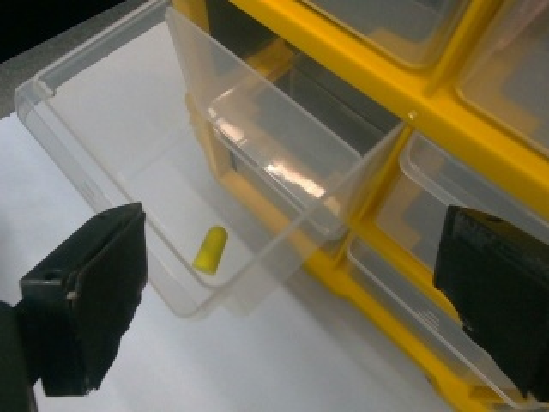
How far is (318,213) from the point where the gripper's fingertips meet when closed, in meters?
0.025

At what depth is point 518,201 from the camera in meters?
0.116

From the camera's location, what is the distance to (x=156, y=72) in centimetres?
19.3

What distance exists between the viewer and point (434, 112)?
11.6 centimetres

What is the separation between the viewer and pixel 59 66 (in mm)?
149

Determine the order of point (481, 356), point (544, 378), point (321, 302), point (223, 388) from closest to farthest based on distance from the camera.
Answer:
point (544, 378), point (481, 356), point (223, 388), point (321, 302)

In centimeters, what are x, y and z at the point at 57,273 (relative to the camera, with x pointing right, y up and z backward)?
(-3.7, -1.1, -6.1)

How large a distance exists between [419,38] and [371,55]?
17 mm

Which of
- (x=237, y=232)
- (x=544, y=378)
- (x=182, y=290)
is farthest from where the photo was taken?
(x=237, y=232)

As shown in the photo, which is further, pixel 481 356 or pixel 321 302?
pixel 321 302

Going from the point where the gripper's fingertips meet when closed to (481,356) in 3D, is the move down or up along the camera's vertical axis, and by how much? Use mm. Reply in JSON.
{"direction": "down", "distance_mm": 68}

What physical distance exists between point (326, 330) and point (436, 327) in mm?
109

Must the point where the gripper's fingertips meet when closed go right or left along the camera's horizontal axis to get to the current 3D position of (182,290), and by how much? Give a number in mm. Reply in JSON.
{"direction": "left", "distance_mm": 30}

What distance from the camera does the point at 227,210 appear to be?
1.100ft

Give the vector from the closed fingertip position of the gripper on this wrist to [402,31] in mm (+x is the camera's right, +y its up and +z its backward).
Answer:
(36, 59, -2)

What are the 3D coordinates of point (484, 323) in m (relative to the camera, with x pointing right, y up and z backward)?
(0.045, -0.025, -0.082)

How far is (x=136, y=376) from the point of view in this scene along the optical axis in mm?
276

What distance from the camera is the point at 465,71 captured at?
0.109 m

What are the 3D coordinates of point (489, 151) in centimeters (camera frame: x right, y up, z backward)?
(6.2, 1.6, -11.1)

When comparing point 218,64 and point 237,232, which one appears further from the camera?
point 237,232

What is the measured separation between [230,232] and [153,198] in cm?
8.1

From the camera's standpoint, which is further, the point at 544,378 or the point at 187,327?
the point at 187,327

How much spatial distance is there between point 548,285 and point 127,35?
180mm

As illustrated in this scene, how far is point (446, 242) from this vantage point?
9.3 cm

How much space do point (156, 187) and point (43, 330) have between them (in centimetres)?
29.5

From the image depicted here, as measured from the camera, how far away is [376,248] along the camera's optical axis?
200mm
